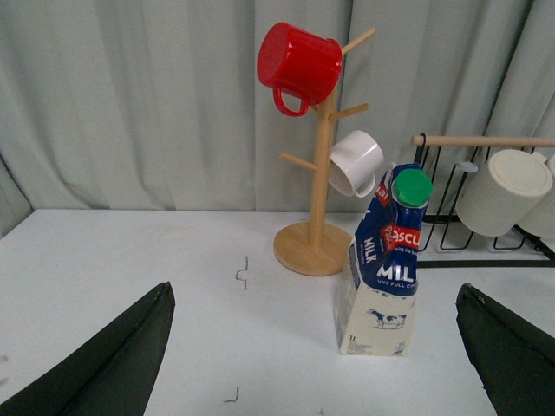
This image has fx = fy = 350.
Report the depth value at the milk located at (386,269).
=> 0.293 m
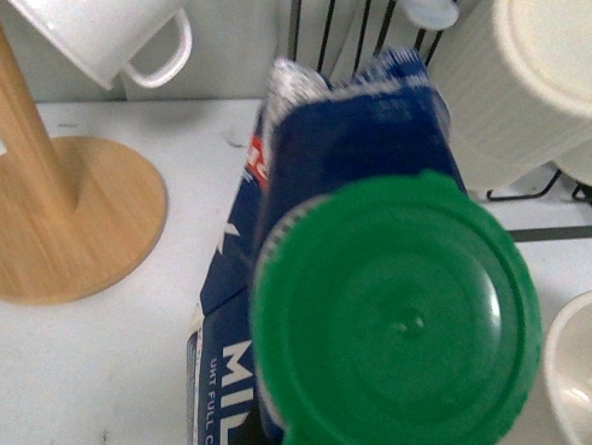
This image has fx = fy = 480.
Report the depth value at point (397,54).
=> 0.077 m
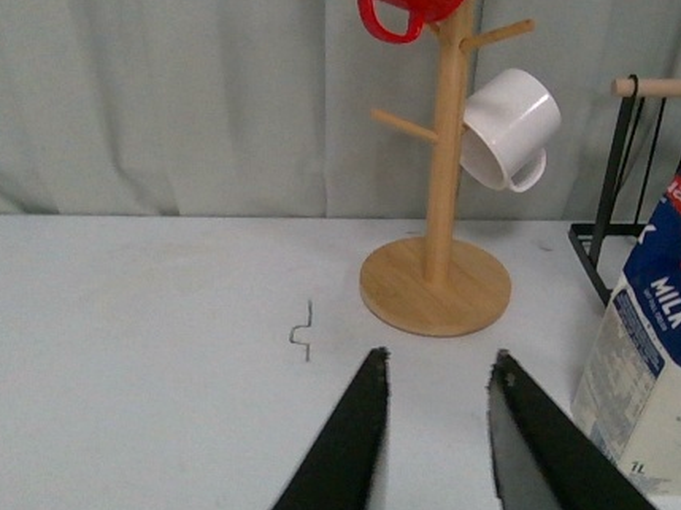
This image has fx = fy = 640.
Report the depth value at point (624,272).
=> 0.359 m
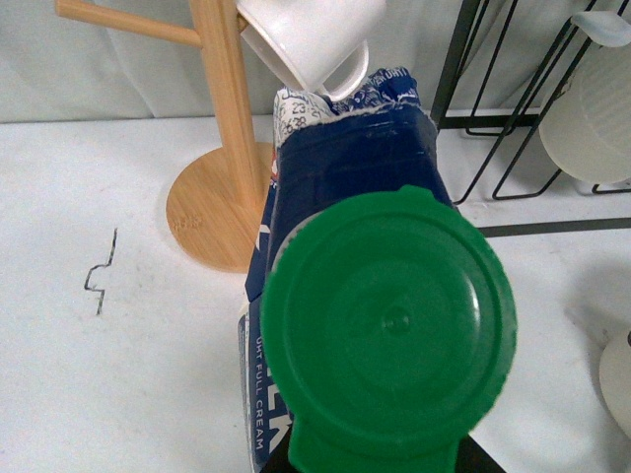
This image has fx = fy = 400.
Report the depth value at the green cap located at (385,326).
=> 0.057 m
